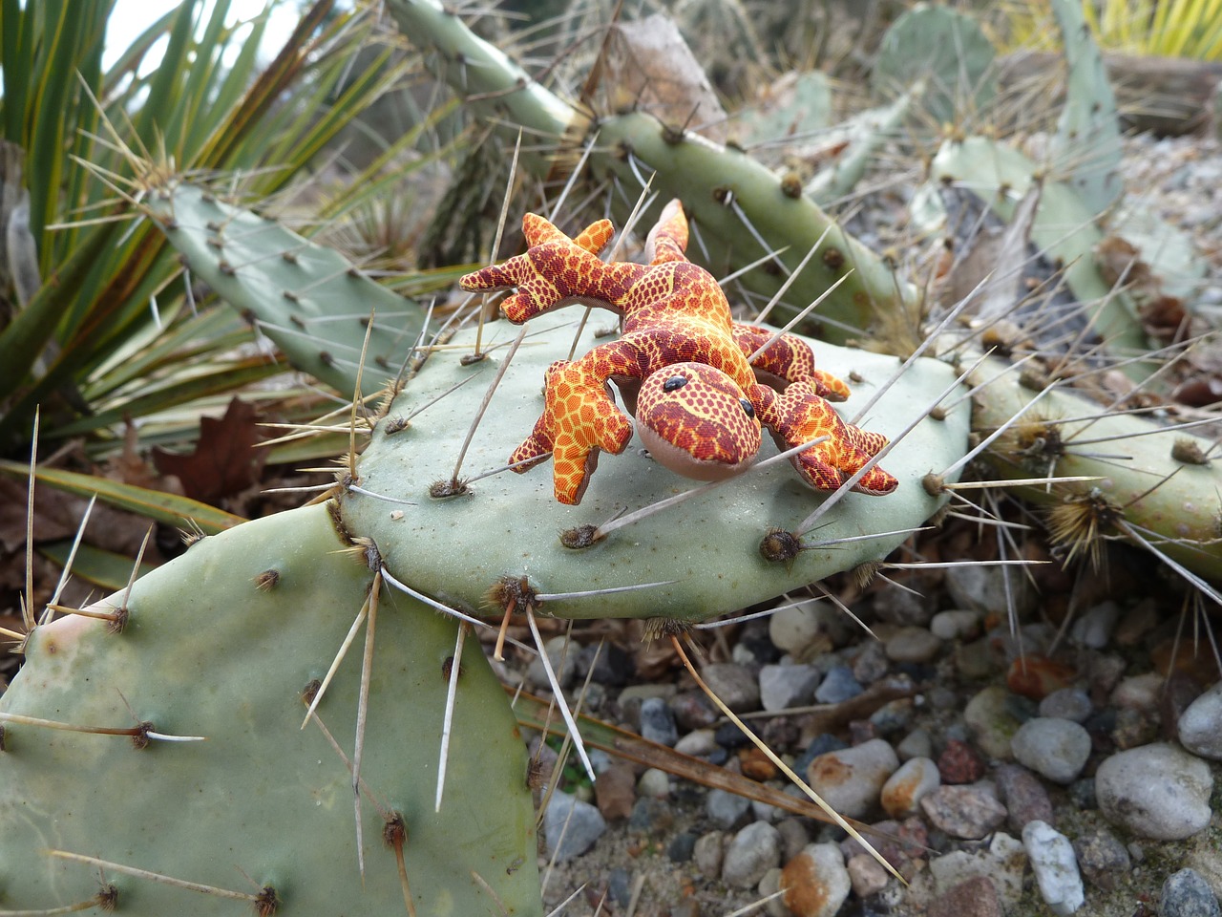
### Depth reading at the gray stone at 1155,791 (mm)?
304 mm.

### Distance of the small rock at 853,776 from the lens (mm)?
343 mm.

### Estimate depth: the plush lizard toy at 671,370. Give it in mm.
232 mm.

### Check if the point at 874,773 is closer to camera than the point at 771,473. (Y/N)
N.

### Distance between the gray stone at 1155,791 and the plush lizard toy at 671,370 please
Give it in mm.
184 mm.

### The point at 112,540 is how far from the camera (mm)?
437 mm.

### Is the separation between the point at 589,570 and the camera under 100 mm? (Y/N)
N.

